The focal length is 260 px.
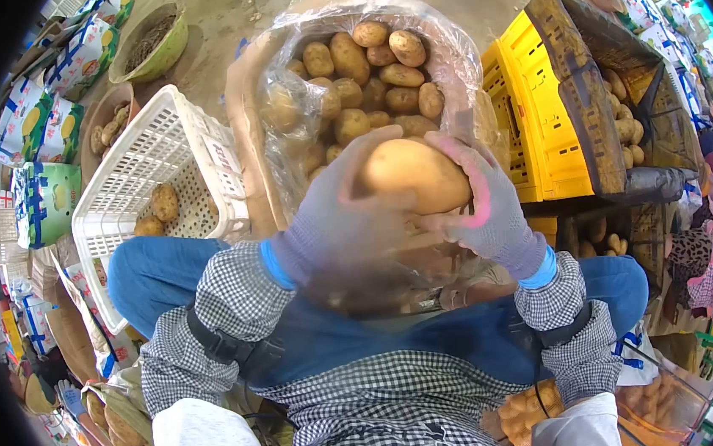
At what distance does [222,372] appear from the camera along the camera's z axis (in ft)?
0.697

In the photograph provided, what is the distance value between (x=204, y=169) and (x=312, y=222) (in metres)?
0.281

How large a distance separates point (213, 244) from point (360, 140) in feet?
0.786

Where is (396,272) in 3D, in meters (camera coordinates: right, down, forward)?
(0.060, 0.075, 0.391)

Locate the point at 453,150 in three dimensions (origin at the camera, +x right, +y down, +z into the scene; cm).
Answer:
(8.6, -6.6, 21.6)

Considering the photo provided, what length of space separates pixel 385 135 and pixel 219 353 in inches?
10.49

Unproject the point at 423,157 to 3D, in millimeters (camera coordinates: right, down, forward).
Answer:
(57, -57, 215)

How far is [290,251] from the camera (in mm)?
221

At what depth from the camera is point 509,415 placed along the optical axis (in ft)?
1.841

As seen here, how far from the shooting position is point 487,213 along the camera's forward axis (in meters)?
0.219

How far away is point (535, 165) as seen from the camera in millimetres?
445

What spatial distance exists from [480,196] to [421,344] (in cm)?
26.3

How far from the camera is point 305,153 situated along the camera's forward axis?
18.07 inches

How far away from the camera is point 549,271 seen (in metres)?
0.215

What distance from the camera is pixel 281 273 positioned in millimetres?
217

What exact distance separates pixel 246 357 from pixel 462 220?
27.1 centimetres

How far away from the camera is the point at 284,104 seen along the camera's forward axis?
42.2 centimetres
